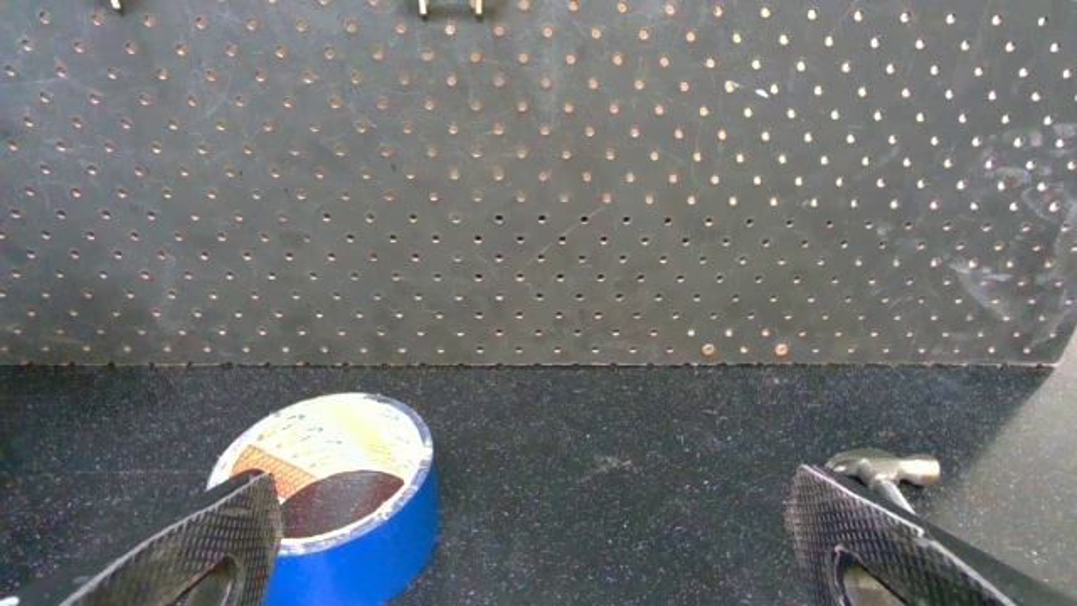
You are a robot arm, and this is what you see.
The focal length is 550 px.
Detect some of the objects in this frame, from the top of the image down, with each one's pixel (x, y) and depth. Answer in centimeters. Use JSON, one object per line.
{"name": "black perforated metal panel", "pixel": [182, 180], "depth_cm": 31.9}
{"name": "metal hammer", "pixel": [880, 470], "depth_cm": 28.5}
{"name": "blue round container", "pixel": [372, 559], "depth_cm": 21.6}

